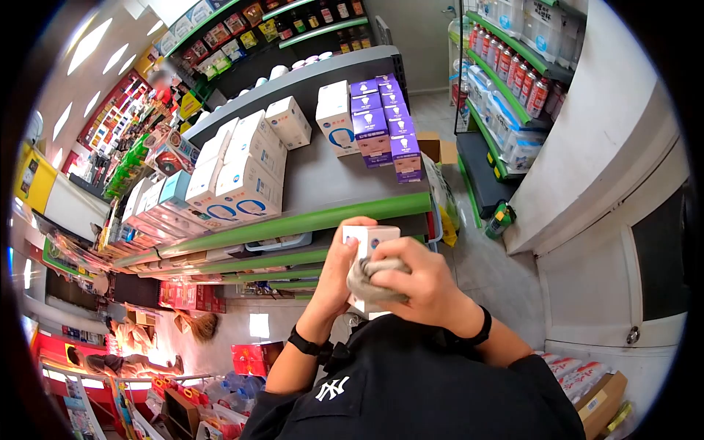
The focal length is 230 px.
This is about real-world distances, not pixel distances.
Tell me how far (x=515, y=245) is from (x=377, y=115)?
59.05 inches

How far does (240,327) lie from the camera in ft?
6.597

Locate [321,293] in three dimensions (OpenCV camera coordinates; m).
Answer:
(-0.047, 0.086, 0.322)

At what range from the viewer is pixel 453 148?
1.570 meters

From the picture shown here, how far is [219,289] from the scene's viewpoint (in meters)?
2.000

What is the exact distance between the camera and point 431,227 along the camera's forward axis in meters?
0.820

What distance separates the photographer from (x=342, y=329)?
165.7 centimetres

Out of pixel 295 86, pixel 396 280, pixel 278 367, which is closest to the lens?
pixel 396 280

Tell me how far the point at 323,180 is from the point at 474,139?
1.958m

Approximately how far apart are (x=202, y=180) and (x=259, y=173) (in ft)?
0.383

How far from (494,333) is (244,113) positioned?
704 millimetres

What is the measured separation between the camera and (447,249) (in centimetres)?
163.7

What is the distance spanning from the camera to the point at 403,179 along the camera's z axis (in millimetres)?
398

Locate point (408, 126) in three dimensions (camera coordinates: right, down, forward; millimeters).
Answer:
(94, -187, 348)

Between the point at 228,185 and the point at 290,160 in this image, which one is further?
the point at 290,160

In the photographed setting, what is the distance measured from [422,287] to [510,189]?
1670 millimetres

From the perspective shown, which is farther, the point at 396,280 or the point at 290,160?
the point at 290,160

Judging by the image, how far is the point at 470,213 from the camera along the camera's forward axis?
5.589ft

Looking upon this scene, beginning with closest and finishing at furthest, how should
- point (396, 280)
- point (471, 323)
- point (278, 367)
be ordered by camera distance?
point (396, 280)
point (471, 323)
point (278, 367)

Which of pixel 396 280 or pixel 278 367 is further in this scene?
pixel 278 367

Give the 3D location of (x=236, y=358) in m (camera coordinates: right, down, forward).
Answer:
(-1.007, 1.060, 1.541)

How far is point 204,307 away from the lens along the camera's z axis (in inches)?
72.19

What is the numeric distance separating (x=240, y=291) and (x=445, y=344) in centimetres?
184.5
